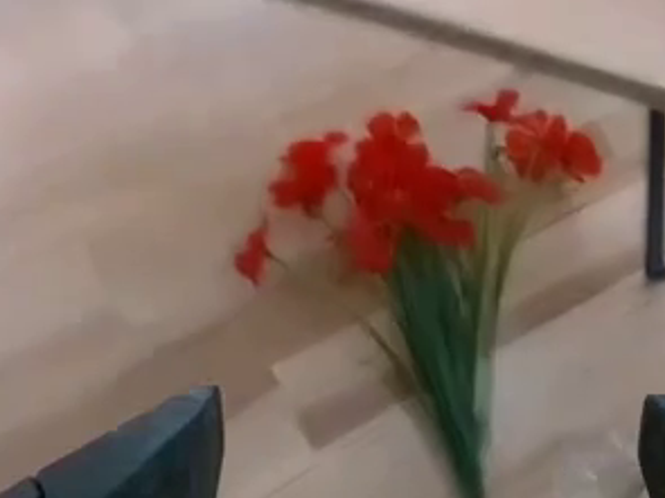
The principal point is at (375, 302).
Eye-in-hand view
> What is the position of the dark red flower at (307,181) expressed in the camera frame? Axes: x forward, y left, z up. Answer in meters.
0.359, 0.033, 0.059
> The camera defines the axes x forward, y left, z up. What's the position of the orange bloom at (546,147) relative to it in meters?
0.389, -0.092, 0.082
